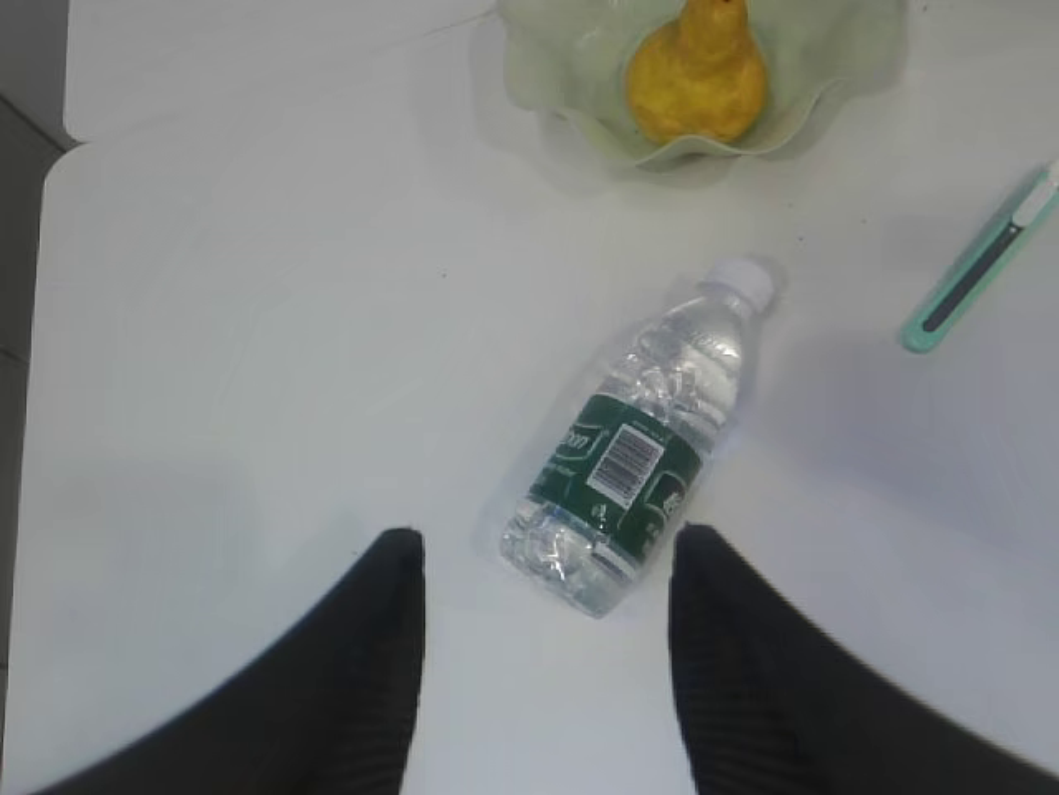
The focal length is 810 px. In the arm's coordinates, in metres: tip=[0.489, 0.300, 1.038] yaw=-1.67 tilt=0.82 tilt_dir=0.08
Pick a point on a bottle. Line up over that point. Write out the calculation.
Bottle: pixel (619, 476)
Where the gripper would land: (651, 694)
Gap right in the picture ≈ -0.005 m
Gap up in the picture ≈ 0.081 m
Picture right, in the arm's axes = (cos(yaw), sin(yaw)) = (cos(-1.67), sin(-1.67)) = (-0.099, -0.995)
Picture up, in the arm's axes = (-sin(yaw), cos(yaw)) = (0.995, -0.099)
Move = gap right * picture right + gap up * picture up = -0.005 * (-0.099, -0.995) + 0.081 * (0.995, -0.099) = (0.081, -0.003) m
Goal = tip + move = (0.489, 0.300) + (0.081, -0.003) = (0.570, 0.297) m
Length of the move = sqrt(0.081^2 + (-0.003)^2) = 0.081 m
Lined up before moving (within 0.02 m)? 0.081 >= 0.02, so no
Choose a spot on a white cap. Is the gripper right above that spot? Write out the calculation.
White cap: pixel (748, 277)
Where the gripper would land: (651, 694)
Gap right in the picture ≈ 0.058 m
Gap up in the picture ≈ 0.180 m
Picture right, in the arm's axes = (cos(yaw), sin(yaw)) = (cos(-1.67), sin(-1.67)) = (-0.099, -0.995)
Picture up, in the arm's axes = (-sin(yaw), cos(yaw)) = (0.995, -0.099)
Move = gap right * picture right + gap up * picture up = 0.058 * (-0.099, -0.995) + 0.180 * (0.995, -0.099) = (0.173, -0.076) m
Goal = tip + move = (0.489, 0.300) + (0.173, -0.076) = (0.662, 0.224) m
Length of the move = sqrt(0.173^2 + (-0.076)^2) = 0.189 m
Lined up (within 0.02 m)? 0.189 >= 0.02, so no
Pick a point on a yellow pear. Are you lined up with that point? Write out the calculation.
Yellow pear: pixel (697, 75)
Where the gripper would land: (651, 694)
Gap right in the picture ≈ 0.043 m
Gap up in the picture ≈ 0.290 m
Picture right, in the arm's axes = (cos(yaw), sin(yaw)) = (cos(-1.67), sin(-1.67)) = (-0.099, -0.995)
Picture up, in the arm's axes = (-sin(yaw), cos(yaw)) = (0.995, -0.099)
Move = gap right * picture right + gap up * picture up = 0.043 * (-0.099, -0.995) + 0.290 * (0.995, -0.099) = (0.284, -0.071) m
Goal = tip + move = (0.489, 0.300) + (0.284, -0.071) = (0.773, 0.229) m
Length of the move = sqrt(0.284^2 + (-0.071)^2) = 0.293 m
Lined up (within 0.02 m)? 0.293 >= 0.02, so no
